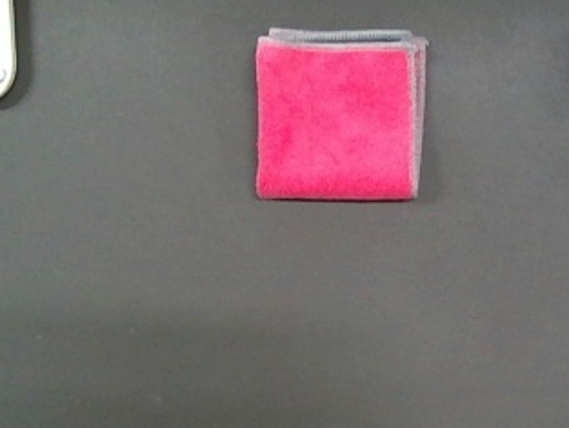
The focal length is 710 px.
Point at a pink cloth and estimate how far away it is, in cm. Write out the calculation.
Position in the image: (339, 95)
Edge pixels: (340, 31), (340, 199)
Size in the image = 199 - 31 = 168 px
Physical size ~ 12.1 cm
Depth = focal length * physical size / size in the image = 710 * 12.1 / 168 = 51.1 cm
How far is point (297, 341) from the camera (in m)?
0.574
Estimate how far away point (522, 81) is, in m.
0.522
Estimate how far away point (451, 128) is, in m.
0.532
